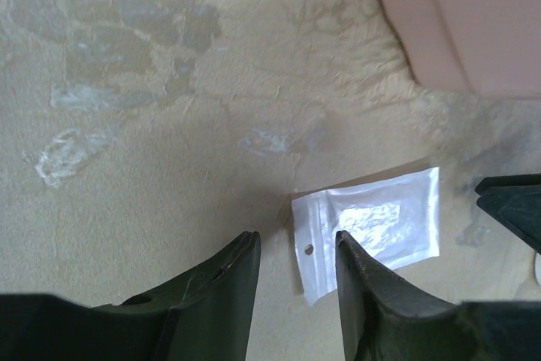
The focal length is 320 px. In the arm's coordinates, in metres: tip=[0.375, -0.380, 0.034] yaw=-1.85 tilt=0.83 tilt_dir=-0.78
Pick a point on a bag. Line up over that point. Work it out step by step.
Bag: pixel (373, 226)
Going straight down, the gripper lands at: (281, 228)
Offset right in the image ≈ 0.058 m
Offset up in the image ≈ -0.005 m
Image right, in the arm's axes = (cos(yaw), sin(yaw)) = (cos(-1.85), sin(-1.85)) = (-0.276, -0.961)
Image up, in the arm's axes = (-sin(yaw), cos(yaw)) = (0.961, -0.276)
Move = offset right × image right + offset up × image up = 0.058 × (-0.276, -0.961) + (-0.005) × (0.961, -0.276) = (-0.021, -0.054) m
New position = tip + move = (0.375, -0.380) + (-0.021, -0.054) = (0.354, -0.434) m
Length of the move = √((-0.021)² + (-0.054)²) = 0.058 m
Lined up to begin with (within 0.02 m)? 0.058 ≥ 0.02, so no
